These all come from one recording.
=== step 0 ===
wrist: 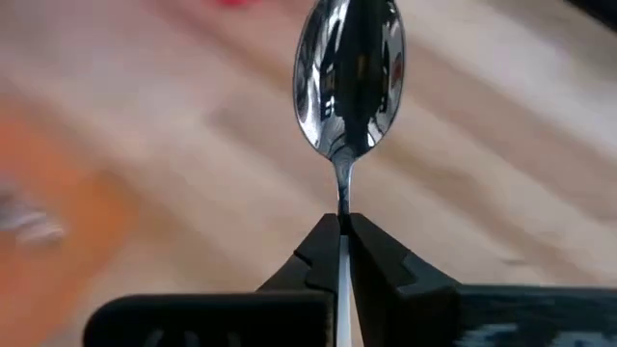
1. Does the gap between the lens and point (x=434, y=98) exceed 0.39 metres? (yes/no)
no
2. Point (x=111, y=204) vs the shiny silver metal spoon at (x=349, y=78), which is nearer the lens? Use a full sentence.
Comparing how far point (x=111, y=204) and the shiny silver metal spoon at (x=349, y=78) are from the camera, the nearer is the shiny silver metal spoon at (x=349, y=78).
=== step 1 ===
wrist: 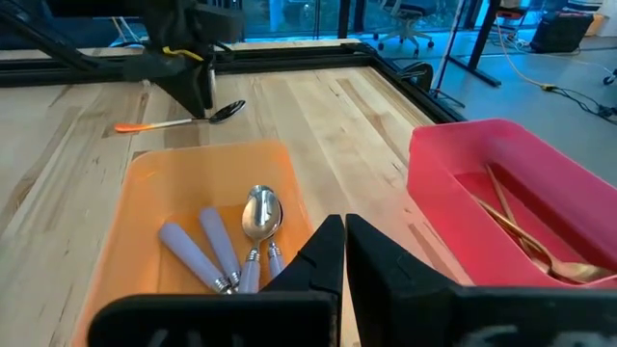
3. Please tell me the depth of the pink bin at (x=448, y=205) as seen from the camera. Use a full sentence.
The z-distance from the camera to the pink bin at (x=448, y=205) is 0.267 metres.
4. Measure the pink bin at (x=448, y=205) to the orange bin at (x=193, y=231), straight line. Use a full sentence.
In the real scene, the pink bin at (x=448, y=205) and the orange bin at (x=193, y=231) are separated by 0.226 metres, point to point.
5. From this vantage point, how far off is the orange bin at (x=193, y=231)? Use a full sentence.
Relative to the camera, the orange bin at (x=193, y=231) sits at a depth of 0.281 metres.
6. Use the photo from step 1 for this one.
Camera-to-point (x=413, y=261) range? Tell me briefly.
The image puts point (x=413, y=261) at a depth of 0.070 metres.
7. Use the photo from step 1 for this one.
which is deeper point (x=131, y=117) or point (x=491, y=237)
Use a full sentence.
Ranking point (x=131, y=117) and point (x=491, y=237) by depth, the farther comes out as point (x=131, y=117).
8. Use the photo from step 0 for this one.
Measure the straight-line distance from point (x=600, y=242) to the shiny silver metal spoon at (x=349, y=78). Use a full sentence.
The actual distance between point (x=600, y=242) and the shiny silver metal spoon at (x=349, y=78) is close to 0.198 metres.
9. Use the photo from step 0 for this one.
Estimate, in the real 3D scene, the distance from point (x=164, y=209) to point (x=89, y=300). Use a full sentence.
Measured point to point, point (x=164, y=209) and point (x=89, y=300) are 0.083 metres apart.
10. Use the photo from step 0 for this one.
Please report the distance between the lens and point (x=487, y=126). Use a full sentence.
From where the picture was taken, point (x=487, y=126) is about 0.193 metres away.
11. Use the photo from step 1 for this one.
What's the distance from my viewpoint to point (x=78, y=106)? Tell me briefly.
The image puts point (x=78, y=106) at a depth of 0.449 metres.
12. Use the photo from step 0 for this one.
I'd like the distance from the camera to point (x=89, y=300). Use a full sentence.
Seen from the camera, point (x=89, y=300) lies at a depth of 0.212 metres.
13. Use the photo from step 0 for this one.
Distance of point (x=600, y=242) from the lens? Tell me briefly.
Point (x=600, y=242) lies at roughly 0.189 metres from the camera.
